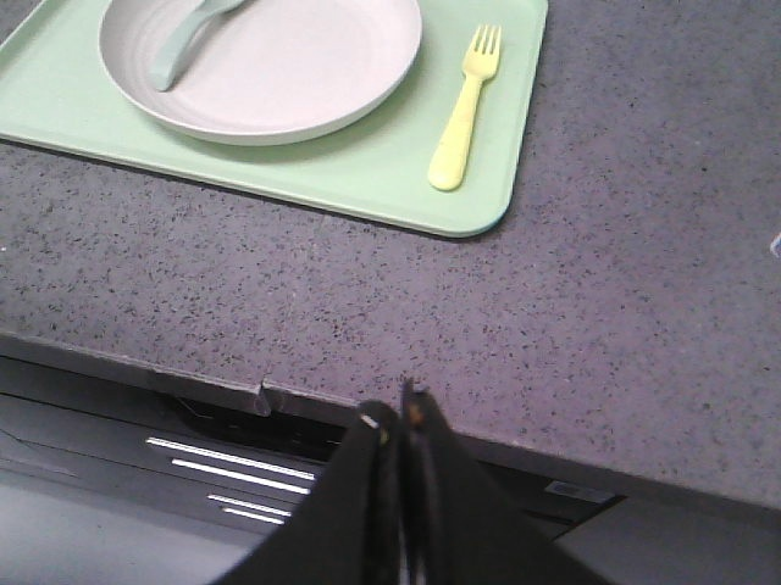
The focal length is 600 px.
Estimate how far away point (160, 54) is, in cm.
42.9
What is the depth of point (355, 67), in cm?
44.2
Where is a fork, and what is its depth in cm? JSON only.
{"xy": [481, 60], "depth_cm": 44.8}
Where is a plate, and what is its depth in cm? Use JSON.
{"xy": [283, 72], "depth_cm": 43.7}
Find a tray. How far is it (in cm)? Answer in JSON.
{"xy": [61, 104], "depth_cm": 41.6}
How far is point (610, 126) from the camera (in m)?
0.423
